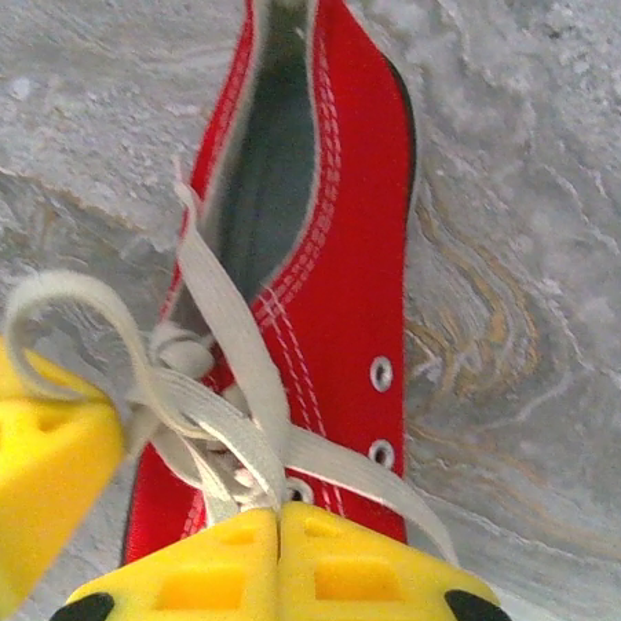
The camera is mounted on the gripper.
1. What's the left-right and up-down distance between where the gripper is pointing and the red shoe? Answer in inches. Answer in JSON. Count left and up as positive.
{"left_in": -0.3, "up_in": 2.0}
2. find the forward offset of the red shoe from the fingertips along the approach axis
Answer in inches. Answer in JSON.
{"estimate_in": 2.4}
